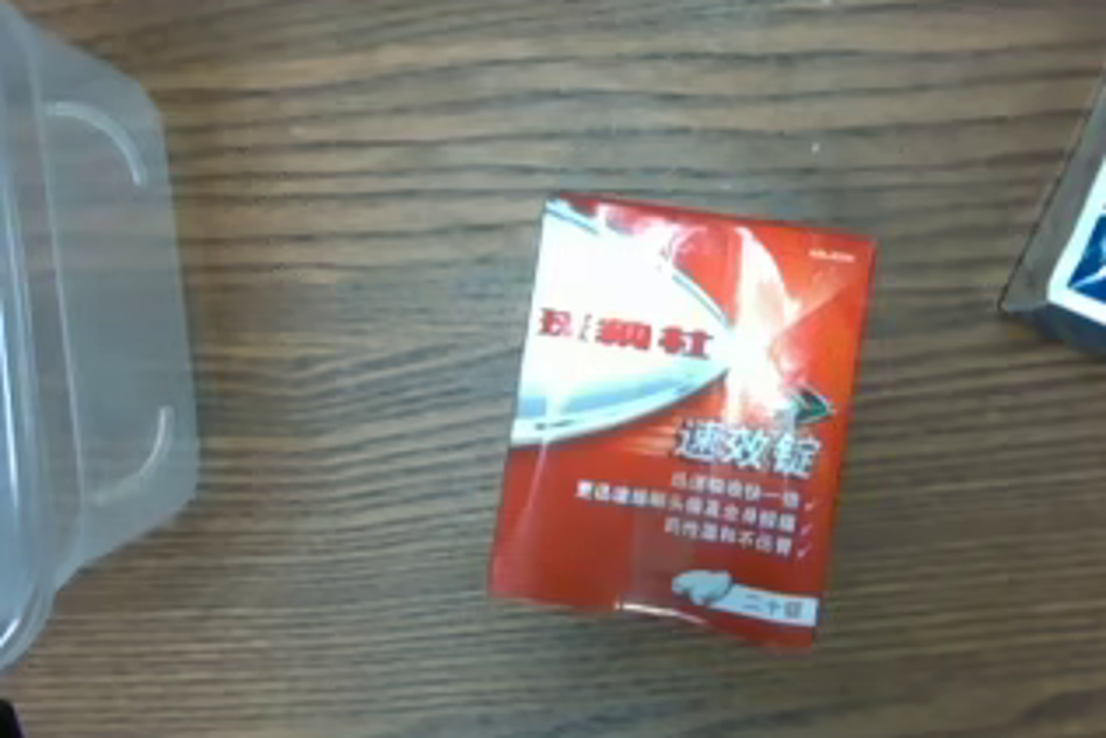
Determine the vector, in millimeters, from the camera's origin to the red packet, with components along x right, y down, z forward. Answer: (30, -9, 237)
